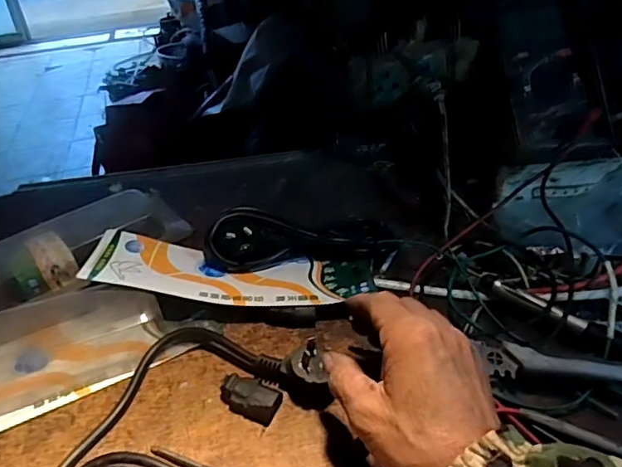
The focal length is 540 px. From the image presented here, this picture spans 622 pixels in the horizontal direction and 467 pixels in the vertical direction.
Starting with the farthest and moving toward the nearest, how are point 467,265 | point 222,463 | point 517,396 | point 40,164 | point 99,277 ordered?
point 40,164, point 467,265, point 99,277, point 517,396, point 222,463

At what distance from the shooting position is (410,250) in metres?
0.526

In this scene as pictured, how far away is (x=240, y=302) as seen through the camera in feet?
1.474

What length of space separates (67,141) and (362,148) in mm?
2407

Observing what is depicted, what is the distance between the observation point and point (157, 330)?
452 millimetres

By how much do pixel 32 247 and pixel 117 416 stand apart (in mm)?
198

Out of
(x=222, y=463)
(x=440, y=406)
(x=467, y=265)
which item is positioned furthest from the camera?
(x=467, y=265)

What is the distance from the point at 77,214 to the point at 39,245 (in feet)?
0.175

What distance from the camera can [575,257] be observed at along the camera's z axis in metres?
0.475

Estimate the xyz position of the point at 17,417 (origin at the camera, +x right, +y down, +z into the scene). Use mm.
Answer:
(-213, 133, 383)

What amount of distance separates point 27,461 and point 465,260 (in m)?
0.389

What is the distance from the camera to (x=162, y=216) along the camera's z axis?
1.904ft

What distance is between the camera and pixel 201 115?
189.4 cm

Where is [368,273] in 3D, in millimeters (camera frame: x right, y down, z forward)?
(51, 35, 483)

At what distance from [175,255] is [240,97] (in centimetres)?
130.8

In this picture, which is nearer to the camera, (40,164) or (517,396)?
(517,396)

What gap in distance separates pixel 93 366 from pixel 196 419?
3.90 inches

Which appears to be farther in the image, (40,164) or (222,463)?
(40,164)

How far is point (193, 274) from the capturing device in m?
0.478

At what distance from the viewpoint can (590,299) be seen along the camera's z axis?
17.73 inches

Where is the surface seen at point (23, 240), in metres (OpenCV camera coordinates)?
(-0.270, 0.006, 0.500)

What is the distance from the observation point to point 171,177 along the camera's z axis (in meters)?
0.660

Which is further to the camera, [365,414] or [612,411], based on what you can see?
[612,411]
